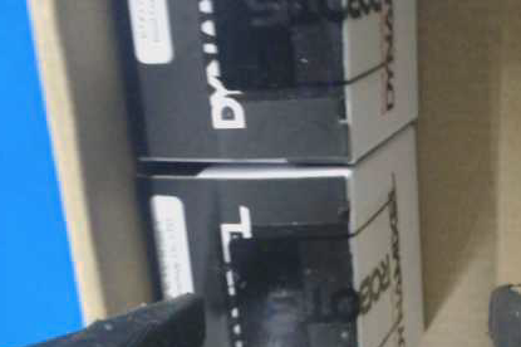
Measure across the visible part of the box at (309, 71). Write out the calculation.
Physical span ≈ 6.6 cm
Edge pixels: (127, 71), (416, 71)
Span in the image = 416 − 127 = 289 px
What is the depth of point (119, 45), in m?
0.170
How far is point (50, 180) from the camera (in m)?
0.241
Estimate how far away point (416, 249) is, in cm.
20.6
